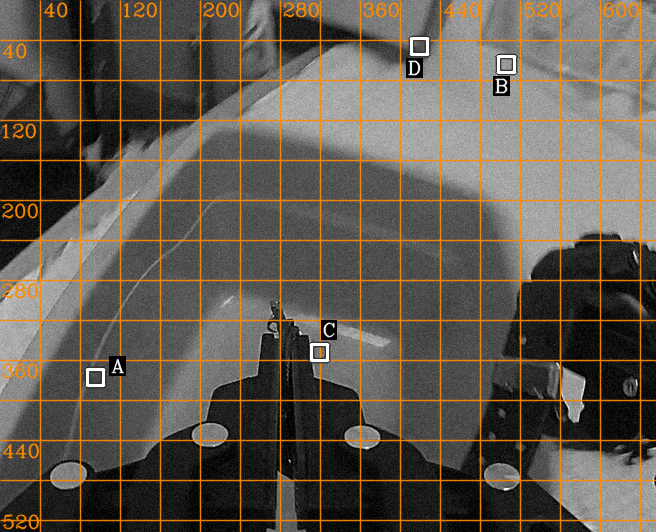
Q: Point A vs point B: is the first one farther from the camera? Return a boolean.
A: False
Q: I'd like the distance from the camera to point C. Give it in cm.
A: Around 42.6 cm
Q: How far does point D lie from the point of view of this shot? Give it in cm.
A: Around 88.4 cm
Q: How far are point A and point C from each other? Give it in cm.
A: Around 23.8 cm
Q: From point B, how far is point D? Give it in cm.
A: Around 47.8 cm
